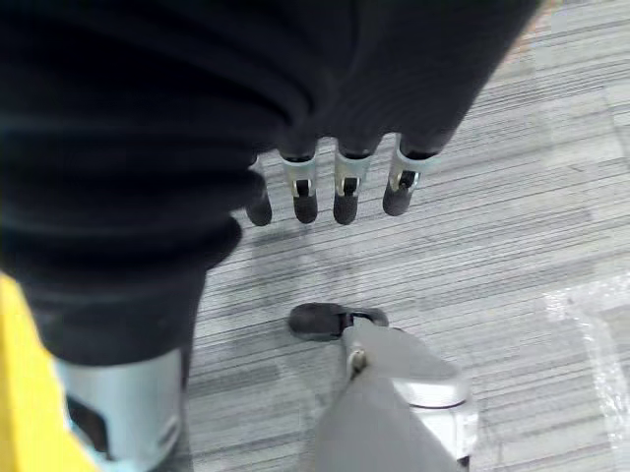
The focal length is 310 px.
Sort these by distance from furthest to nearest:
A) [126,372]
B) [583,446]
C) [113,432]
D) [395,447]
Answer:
[583,446] > [395,447] > [113,432] > [126,372]

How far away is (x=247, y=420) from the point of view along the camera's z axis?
0.596 m

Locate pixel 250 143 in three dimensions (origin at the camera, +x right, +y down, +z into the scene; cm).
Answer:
(-1.1, -2.3, 6.6)

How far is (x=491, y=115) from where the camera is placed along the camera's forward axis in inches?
22.71

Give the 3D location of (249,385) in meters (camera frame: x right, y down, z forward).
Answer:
(-0.098, 0.260, 0.599)

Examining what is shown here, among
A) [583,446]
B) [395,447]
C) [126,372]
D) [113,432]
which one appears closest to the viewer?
[126,372]

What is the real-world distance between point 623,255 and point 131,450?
0.749 meters

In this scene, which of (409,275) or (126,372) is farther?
(409,275)

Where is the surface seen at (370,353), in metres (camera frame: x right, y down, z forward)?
(0.071, 0.104, 0.314)

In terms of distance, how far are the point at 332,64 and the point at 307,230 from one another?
1.770 feet

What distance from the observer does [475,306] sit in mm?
560

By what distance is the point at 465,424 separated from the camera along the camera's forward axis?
259 mm

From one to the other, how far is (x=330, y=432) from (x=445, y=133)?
0.612 feet

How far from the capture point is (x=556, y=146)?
55.8 centimetres

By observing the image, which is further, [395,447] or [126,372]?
[395,447]

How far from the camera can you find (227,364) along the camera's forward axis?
0.604 meters

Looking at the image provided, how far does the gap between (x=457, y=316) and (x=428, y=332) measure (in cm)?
5.9

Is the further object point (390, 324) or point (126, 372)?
point (390, 324)

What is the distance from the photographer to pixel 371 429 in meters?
0.191

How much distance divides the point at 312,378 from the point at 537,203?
517 millimetres

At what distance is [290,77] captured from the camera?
6.3 cm

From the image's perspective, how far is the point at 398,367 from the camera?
11.20 inches
